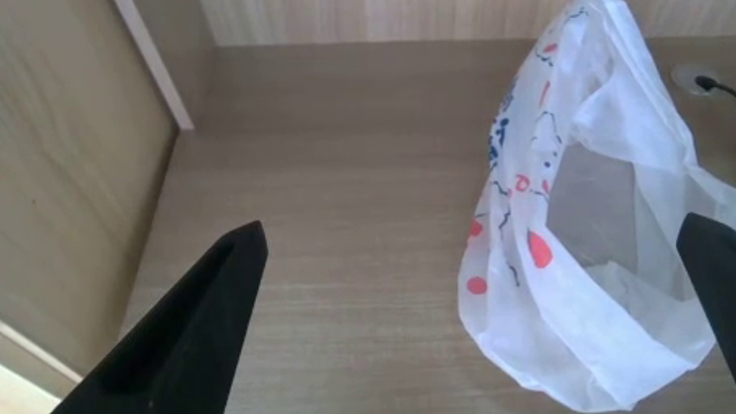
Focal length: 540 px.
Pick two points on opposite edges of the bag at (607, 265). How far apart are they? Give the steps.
Actual size ≈ 25.0 cm
Endpoints: (504, 99), (677, 377)
Size in pixels = √((677 − 504)² + (377 − 99)²) = 327 px
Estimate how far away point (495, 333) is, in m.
0.372
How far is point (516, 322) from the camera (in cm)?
37.4
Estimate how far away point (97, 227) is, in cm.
42.3
